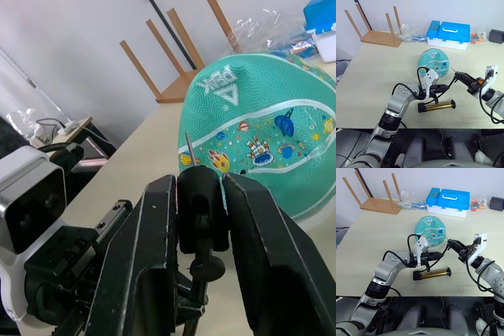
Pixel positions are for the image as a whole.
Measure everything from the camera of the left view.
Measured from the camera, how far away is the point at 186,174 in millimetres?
97

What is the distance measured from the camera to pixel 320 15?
1.378 ft

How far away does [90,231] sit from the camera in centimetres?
19.1

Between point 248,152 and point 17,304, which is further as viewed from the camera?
point 248,152

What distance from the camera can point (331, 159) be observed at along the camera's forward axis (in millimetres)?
219

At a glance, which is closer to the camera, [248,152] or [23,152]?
[23,152]

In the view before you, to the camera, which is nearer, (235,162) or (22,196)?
(22,196)

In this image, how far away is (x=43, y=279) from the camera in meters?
0.166

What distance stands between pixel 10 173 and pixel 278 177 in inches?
7.97

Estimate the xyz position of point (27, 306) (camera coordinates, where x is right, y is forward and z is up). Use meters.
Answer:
(-0.088, 0.172, -0.087)

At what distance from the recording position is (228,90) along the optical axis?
26.1 centimetres

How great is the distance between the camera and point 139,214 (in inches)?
2.85

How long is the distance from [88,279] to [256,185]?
0.133m

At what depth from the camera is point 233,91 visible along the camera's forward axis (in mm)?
257

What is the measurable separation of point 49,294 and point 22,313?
23 millimetres

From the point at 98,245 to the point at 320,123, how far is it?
19.3cm

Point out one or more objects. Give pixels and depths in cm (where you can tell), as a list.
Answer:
- thin needle (188, 147)
- ball (278, 119): 23.1 cm
- black needle fitting (199, 211)

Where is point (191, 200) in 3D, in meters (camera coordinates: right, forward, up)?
(0.008, 0.088, -0.010)
